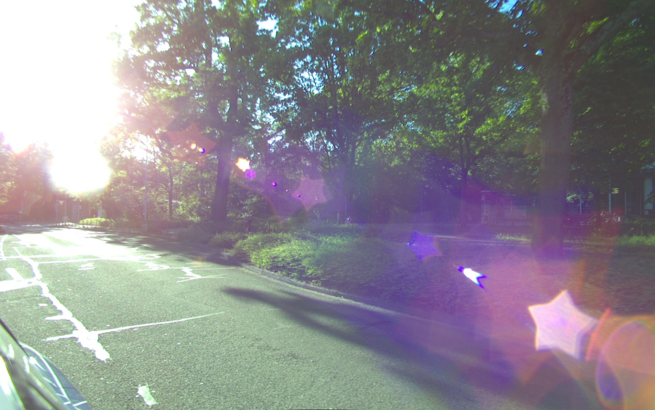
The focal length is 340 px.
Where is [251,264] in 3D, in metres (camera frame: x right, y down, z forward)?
(-2.18, 1.81, 10.52)

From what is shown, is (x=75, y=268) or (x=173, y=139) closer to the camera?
(x=75, y=268)

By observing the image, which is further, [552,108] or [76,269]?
[76,269]

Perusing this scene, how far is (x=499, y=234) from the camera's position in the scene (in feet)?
53.9

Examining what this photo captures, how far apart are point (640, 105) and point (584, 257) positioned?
278 inches

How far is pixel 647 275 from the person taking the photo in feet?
13.8

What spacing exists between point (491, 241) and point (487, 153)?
6353mm

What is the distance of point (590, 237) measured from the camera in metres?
13.5

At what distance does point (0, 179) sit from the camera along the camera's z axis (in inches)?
2974

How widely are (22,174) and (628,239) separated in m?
95.1

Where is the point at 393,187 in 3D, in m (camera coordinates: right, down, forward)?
(6.98, -1.59, 33.24)

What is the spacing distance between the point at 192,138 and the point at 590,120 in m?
19.7

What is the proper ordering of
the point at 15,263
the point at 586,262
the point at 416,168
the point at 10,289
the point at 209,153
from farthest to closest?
the point at 416,168
the point at 209,153
the point at 15,263
the point at 10,289
the point at 586,262

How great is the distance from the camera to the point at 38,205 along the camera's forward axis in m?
77.5

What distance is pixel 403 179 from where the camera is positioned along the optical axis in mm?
33888

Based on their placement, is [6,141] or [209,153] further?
[6,141]

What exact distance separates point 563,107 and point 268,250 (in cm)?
789

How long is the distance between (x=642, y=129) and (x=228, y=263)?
14.4m

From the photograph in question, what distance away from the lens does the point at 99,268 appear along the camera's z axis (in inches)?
435

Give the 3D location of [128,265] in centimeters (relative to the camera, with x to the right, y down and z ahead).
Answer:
(-665, 205, 1169)

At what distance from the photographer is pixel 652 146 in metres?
13.1

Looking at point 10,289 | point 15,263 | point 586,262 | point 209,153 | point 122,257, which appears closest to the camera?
point 586,262

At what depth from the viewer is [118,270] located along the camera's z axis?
1042 cm
